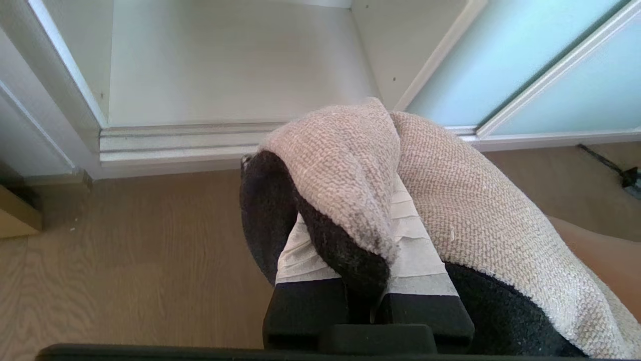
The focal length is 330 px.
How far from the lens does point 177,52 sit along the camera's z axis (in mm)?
874

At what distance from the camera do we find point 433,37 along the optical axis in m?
0.668

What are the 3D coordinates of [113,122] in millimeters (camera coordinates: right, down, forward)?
(-469, -140, 730)

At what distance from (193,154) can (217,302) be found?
13.29 inches

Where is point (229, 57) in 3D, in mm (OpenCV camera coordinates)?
(-260, -357, 917)

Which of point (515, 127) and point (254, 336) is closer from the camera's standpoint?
point (254, 336)

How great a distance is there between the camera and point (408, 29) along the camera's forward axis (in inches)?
29.24

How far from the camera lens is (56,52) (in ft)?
1.759

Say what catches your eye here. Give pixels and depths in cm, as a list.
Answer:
- wooden floor (125, 250): 70.9 cm
- door track (176, 137): 76.0 cm

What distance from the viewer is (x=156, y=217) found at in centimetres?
74.8

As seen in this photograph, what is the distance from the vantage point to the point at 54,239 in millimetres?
670

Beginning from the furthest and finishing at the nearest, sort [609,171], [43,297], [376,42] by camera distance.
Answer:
[609,171]
[376,42]
[43,297]

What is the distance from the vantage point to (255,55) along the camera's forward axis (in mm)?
947

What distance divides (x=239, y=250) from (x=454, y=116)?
2.203ft

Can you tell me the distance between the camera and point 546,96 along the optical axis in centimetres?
85.4

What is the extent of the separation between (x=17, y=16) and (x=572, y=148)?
5.320ft

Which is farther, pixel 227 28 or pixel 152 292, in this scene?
pixel 227 28

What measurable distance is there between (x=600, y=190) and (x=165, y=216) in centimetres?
145.3
